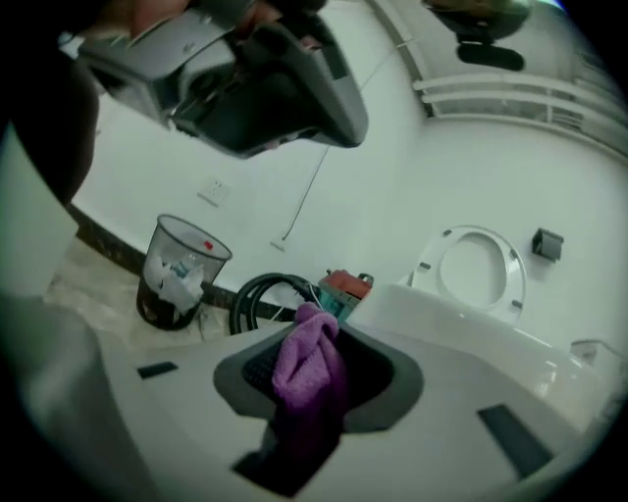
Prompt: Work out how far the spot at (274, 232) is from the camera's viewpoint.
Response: around 24.8 inches

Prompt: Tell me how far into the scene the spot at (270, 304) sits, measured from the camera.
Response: around 27.3 inches

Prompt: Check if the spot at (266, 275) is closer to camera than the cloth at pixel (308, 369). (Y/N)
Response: N

